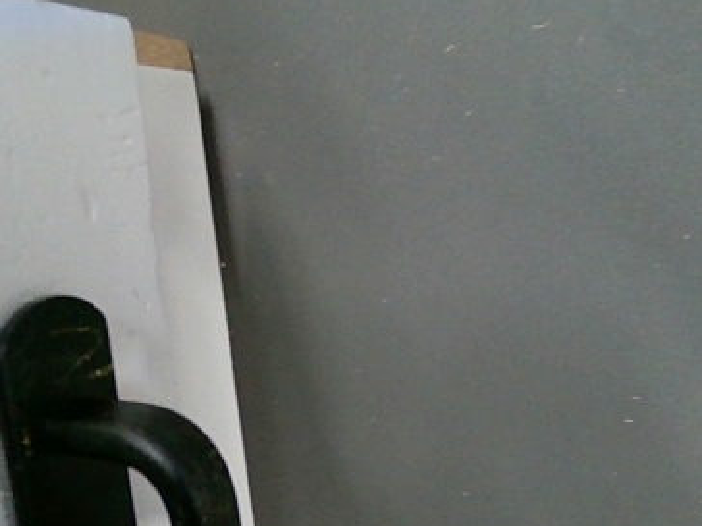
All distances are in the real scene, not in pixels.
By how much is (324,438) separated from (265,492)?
40 millimetres

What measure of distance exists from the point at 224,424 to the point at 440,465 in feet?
0.286

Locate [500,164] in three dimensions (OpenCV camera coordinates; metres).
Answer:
(0.051, -0.033, 0.269)

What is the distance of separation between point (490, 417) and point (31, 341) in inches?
7.57

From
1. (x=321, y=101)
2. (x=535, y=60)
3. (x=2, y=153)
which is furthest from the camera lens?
(x=321, y=101)

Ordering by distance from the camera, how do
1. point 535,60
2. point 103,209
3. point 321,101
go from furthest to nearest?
point 321,101 → point 535,60 → point 103,209

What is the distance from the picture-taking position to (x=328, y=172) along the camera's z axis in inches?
11.28

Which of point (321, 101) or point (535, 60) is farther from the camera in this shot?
point (321, 101)

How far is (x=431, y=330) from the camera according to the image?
0.284 m

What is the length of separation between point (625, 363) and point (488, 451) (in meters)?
0.059

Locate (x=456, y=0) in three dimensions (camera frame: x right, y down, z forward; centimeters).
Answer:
(3.5, -8.7, 26.5)

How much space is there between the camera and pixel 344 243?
0.948 feet

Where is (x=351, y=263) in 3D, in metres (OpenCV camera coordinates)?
(0.000, 0.000, 0.289)

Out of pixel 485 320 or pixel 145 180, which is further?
pixel 485 320

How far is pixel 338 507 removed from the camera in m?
0.306

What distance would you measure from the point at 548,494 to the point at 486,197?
11.3cm

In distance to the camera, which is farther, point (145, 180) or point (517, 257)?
point (517, 257)

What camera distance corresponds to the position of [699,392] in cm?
26.0

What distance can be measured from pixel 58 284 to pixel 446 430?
0.183m

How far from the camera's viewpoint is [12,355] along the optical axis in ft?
0.415

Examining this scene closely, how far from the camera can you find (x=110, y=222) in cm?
15.7

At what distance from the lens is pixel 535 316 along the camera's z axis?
0.893ft

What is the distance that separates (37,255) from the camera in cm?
13.8
